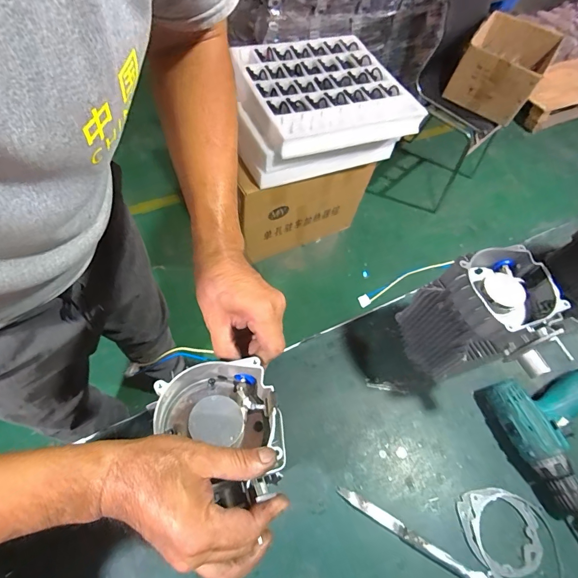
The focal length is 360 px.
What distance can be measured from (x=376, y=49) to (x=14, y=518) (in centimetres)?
199.5

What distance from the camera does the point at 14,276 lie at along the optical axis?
0.813 feet

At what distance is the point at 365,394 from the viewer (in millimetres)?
570

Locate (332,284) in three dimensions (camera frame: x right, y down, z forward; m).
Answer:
(0.184, -0.015, 1.580)

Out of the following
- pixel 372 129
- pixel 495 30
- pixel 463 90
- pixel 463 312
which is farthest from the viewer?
pixel 495 30

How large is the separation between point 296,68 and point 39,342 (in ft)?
4.096

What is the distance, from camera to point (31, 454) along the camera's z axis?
0.227 m

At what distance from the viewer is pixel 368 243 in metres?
1.775

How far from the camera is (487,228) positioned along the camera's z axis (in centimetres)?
196.3

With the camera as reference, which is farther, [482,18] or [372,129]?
[482,18]

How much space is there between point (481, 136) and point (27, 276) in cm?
178.2

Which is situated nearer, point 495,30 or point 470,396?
point 470,396

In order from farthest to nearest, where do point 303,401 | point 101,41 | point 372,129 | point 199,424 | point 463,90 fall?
point 463,90 > point 372,129 > point 303,401 > point 199,424 > point 101,41

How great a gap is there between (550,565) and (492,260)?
0.409 m

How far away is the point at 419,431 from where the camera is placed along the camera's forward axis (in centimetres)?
54.9

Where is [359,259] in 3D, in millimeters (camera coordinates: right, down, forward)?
(313, -130, 1670)

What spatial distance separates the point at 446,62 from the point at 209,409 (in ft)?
6.361

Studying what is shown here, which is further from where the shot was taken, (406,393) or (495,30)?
(495,30)

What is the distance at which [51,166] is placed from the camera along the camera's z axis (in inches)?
8.15

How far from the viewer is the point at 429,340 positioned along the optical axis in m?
0.546

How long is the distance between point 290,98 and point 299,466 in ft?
3.667

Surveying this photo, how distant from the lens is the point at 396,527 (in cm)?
46.7

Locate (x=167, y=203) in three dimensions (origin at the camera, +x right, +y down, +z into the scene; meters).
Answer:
(-0.580, -0.398, 1.665)
